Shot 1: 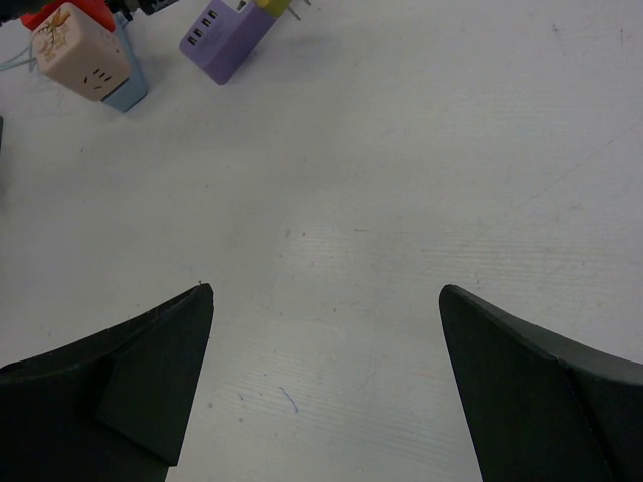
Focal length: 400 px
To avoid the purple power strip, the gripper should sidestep right.
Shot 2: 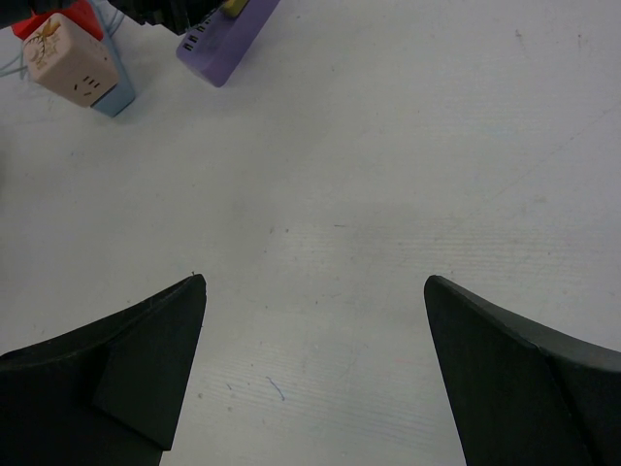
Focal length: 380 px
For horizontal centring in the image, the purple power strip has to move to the right.
